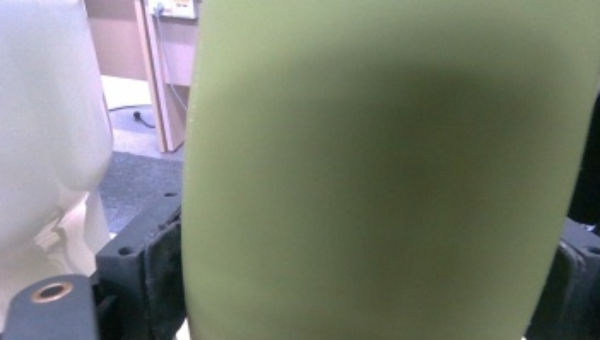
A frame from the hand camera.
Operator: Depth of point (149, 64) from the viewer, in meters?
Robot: 1.444 meters
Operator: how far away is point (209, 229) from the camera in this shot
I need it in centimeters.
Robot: 6.3 centimeters
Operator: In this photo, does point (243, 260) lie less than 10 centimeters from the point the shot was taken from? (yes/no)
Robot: yes
